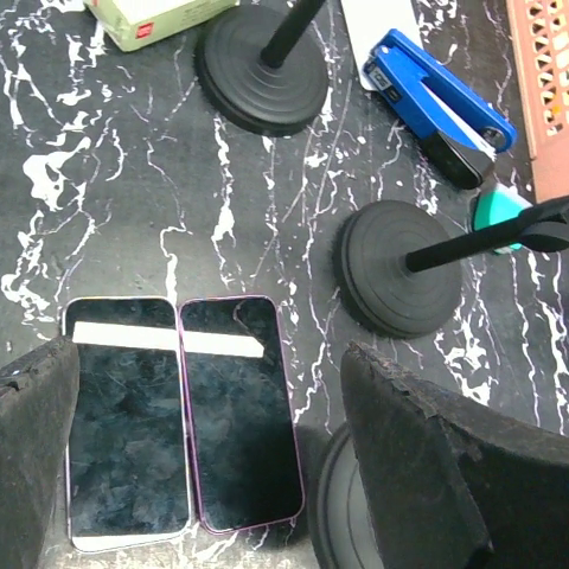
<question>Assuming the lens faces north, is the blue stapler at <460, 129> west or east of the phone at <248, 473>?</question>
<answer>east</answer>
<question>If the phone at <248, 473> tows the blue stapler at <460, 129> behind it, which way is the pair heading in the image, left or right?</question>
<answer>left</answer>
